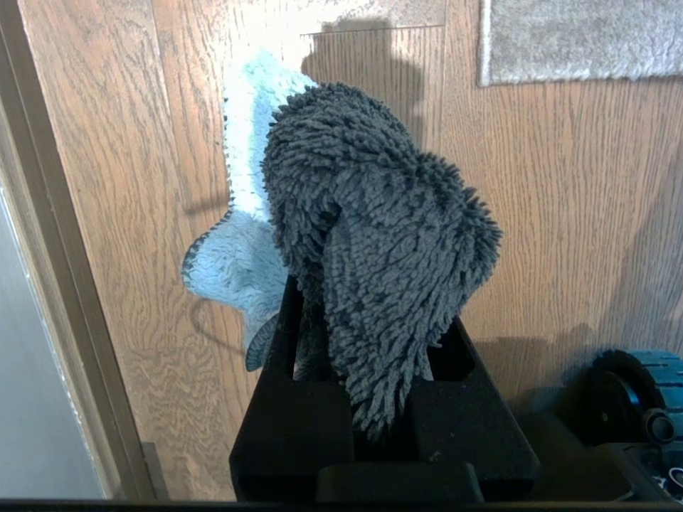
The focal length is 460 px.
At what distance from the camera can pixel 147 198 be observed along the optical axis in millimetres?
460

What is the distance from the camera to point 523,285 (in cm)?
51.4

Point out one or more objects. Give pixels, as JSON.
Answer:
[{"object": "fuzzy dark grey cloth", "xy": [375, 235]}]

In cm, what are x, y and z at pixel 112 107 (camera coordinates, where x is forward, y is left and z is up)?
(42.4, 21.4, 13.8)

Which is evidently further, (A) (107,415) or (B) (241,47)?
(A) (107,415)

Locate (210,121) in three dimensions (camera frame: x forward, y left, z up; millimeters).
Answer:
(434, 124, 126)

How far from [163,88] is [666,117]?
0.47 meters

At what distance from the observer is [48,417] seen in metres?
0.43

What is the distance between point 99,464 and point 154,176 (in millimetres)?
329

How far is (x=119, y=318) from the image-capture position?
0.51m

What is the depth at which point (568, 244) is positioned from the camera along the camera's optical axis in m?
0.50

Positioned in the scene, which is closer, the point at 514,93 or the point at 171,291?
the point at 514,93

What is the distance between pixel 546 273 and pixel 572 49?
0.22m

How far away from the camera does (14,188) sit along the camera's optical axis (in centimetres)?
38.4

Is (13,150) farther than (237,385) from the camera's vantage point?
No

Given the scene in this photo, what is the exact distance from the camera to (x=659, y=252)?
0.50 m

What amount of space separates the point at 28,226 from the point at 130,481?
1.151ft

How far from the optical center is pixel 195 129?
0.44 metres
